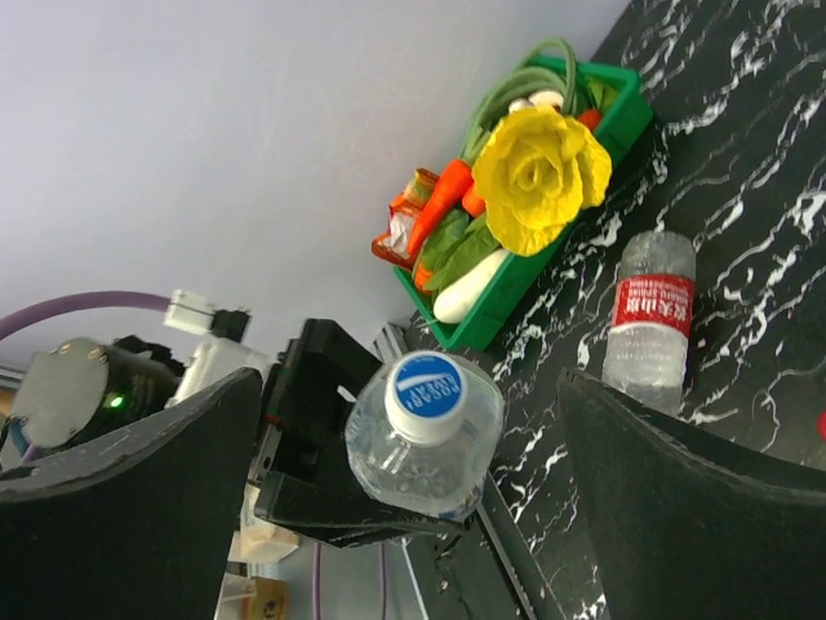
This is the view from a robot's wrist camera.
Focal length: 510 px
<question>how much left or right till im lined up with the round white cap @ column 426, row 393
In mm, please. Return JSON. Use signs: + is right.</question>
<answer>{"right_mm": 5}</answer>
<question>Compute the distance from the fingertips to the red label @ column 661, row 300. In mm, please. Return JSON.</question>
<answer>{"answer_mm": 342}</answer>
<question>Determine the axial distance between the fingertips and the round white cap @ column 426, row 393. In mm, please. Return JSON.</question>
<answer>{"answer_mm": 16}</answer>
